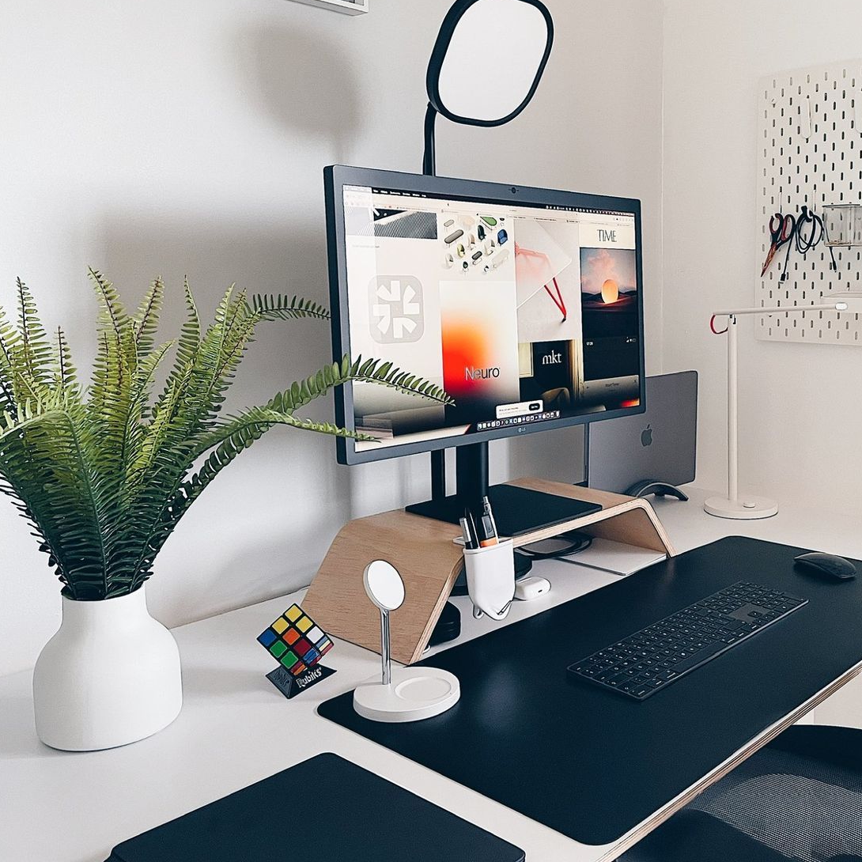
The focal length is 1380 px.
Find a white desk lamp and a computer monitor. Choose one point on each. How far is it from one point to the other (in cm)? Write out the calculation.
White desk lamp: at (844, 304), depth ≈ 241.5 cm
Computer monitor: at (482, 321), depth ≈ 200.7 cm
Offset in the image plane ≈ 59.4 cm
Depth offset = 241.5 - 200.7 = 40.8 cm
Straight-line distance = √(offset in the image plane² + depth offset²) = √(59.4² + 40.8²) = 72.1 cm
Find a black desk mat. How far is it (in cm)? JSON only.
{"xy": [663, 733], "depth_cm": 160.8}
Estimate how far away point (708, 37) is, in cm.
273.2
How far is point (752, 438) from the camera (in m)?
2.744
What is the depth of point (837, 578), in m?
2.091
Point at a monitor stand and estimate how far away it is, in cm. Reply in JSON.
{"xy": [500, 497], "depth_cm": 221.0}
